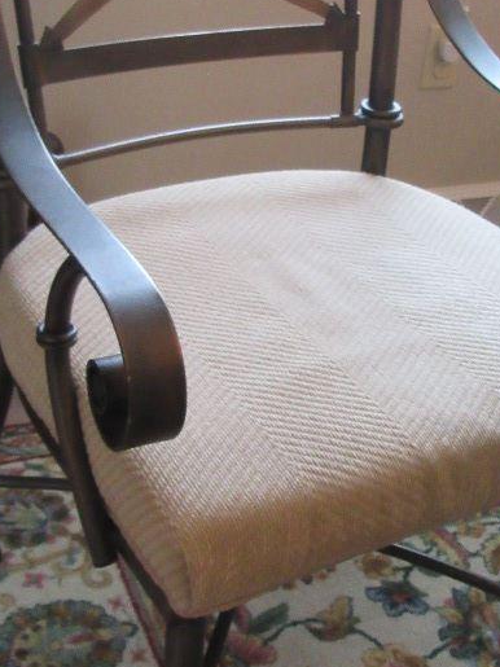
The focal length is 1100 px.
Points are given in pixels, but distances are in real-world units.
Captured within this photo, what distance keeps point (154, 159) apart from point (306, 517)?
108 cm

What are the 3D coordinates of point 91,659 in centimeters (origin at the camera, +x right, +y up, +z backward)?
(-17, -34, -117)

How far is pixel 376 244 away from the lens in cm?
102

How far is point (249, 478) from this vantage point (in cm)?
74

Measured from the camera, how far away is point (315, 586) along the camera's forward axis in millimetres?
1275

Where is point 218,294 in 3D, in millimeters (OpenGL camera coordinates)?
(-26, 33, -915)

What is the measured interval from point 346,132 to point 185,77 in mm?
305

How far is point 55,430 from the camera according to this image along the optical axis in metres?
0.85

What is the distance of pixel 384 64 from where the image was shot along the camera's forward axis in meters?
1.15

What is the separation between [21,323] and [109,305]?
29 cm

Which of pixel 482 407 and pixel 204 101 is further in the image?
pixel 204 101

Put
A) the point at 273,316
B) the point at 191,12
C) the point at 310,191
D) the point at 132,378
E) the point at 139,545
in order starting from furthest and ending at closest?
1. the point at 191,12
2. the point at 310,191
3. the point at 273,316
4. the point at 139,545
5. the point at 132,378

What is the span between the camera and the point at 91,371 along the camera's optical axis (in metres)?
0.68

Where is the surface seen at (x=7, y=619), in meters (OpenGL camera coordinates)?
(-0.26, -0.31, -1.21)

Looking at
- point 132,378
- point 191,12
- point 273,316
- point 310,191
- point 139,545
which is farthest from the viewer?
point 191,12

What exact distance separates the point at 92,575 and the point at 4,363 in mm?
341

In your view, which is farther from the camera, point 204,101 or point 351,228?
point 204,101

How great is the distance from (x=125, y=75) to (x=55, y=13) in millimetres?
139

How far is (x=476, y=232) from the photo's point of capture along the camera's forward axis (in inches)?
41.6

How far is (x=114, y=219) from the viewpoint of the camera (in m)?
1.01

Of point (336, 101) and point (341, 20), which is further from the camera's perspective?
point (336, 101)

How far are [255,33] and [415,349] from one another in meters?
0.42

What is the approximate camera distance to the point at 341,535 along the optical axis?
2.50 feet
